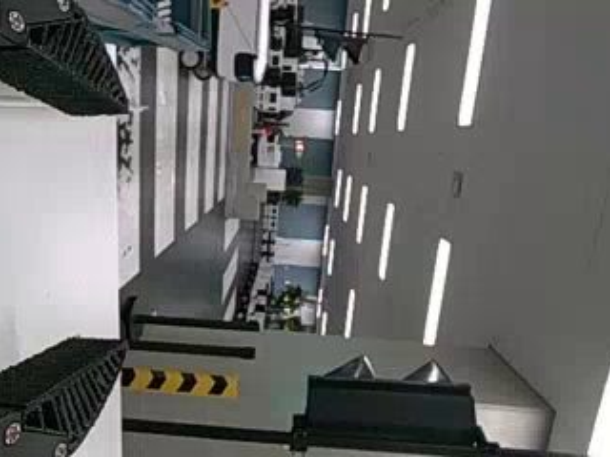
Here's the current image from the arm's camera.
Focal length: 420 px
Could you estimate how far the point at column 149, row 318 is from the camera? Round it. 9 ft
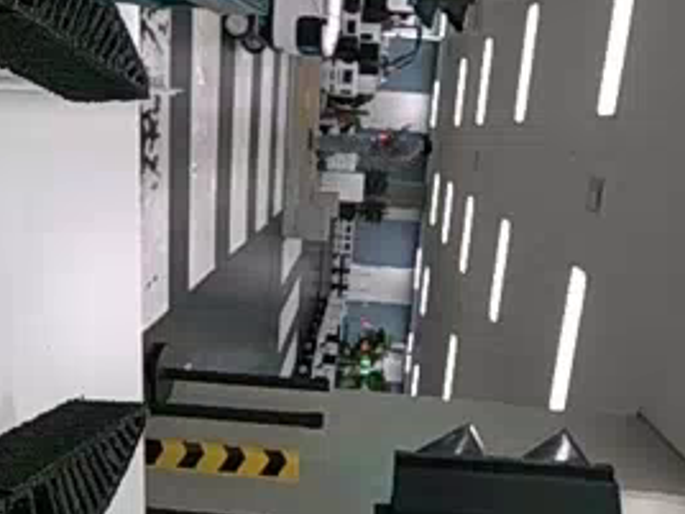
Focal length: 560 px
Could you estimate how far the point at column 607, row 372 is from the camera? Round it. 12 ft
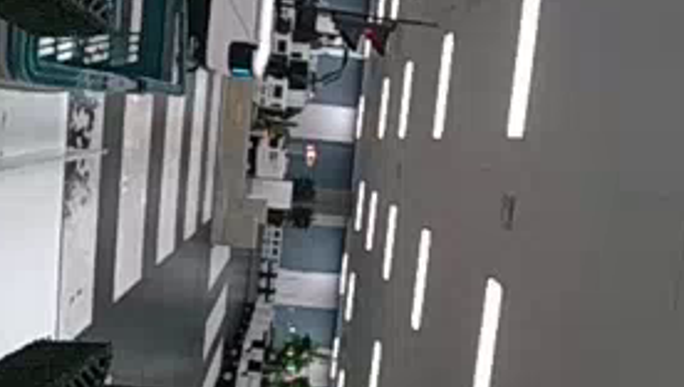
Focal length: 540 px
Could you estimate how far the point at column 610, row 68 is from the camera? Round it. 10 ft
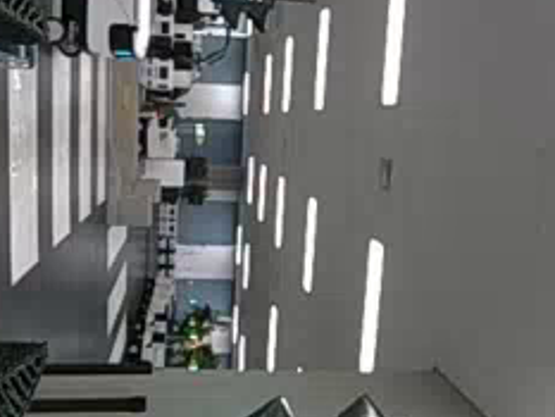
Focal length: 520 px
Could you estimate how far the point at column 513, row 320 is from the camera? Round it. 9 ft
